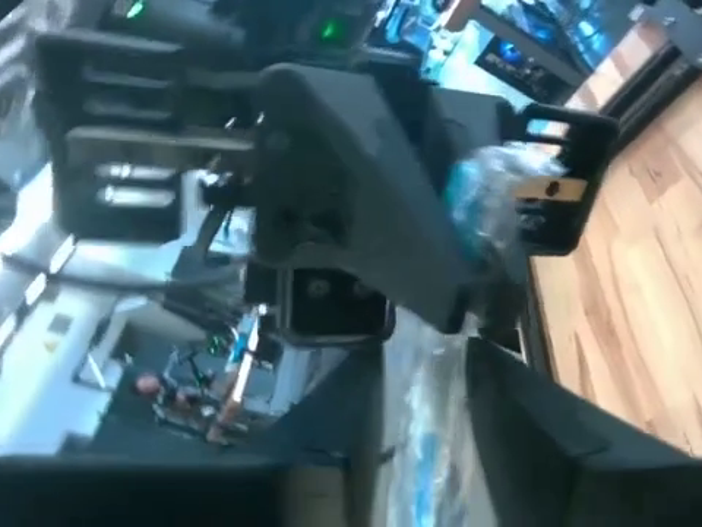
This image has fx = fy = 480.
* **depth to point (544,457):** 5.9 cm
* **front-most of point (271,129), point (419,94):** point (271,129)
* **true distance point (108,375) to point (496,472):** 415.8 cm
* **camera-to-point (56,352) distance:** 383.9 cm
